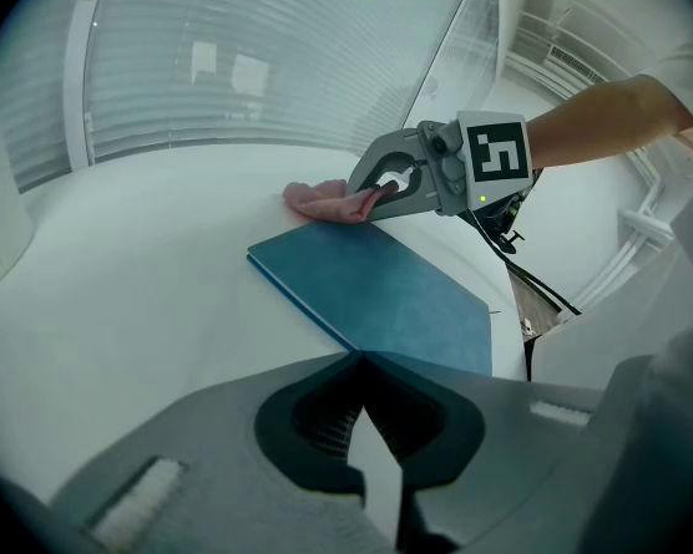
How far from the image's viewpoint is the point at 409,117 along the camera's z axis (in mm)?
731

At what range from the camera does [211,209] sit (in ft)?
0.533

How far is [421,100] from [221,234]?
1.140 meters

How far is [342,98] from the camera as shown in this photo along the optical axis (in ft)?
1.385

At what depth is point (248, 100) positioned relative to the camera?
271 millimetres

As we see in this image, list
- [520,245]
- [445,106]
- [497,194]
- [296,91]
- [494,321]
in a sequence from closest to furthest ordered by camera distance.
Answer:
[497,194], [494,321], [296,91], [445,106], [520,245]

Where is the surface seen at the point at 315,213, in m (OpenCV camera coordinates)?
(-0.033, -0.067, 0.193)

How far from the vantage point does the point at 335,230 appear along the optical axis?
194 mm

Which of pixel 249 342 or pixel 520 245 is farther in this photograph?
pixel 520 245

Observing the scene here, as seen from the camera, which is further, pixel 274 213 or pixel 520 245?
pixel 520 245

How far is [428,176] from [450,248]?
0.162 meters

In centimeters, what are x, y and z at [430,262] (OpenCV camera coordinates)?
(10.9, -1.9, 23.1)

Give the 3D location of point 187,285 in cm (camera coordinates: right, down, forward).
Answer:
(-10.6, 0.8, 10.7)

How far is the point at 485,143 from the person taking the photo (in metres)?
0.114

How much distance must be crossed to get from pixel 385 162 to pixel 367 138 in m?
0.622

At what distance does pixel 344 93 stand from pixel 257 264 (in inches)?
23.76

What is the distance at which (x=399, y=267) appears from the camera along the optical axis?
7.42 inches

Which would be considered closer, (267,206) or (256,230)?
(256,230)

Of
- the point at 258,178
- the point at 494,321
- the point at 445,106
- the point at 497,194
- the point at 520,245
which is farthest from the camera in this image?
the point at 520,245

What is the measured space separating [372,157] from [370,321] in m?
0.165

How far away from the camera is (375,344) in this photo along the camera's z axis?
0.119 metres

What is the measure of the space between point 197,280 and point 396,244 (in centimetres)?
20.0

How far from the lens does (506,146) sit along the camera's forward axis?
107 mm
